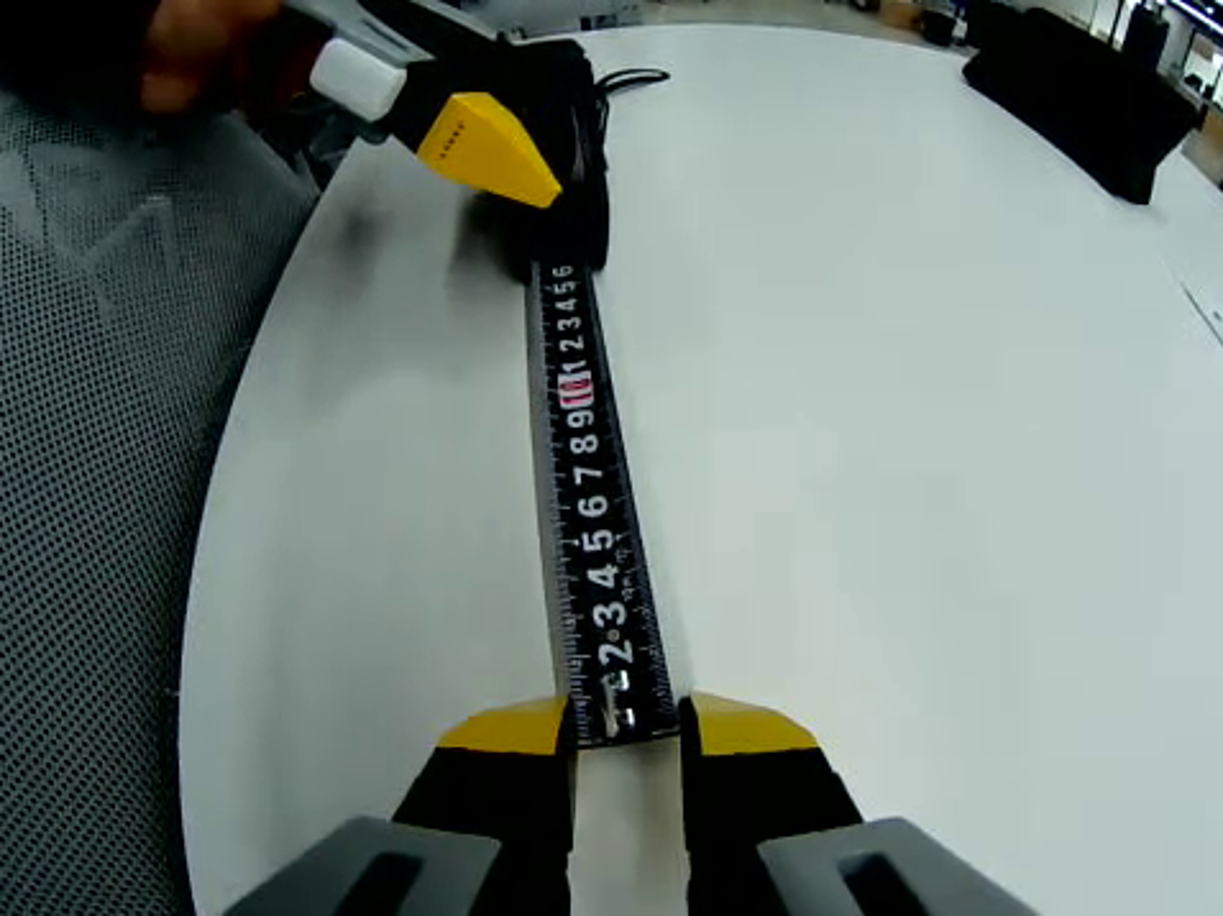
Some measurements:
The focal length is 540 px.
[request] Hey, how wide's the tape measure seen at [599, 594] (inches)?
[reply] 1 in
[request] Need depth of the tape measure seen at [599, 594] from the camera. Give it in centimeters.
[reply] 13 cm
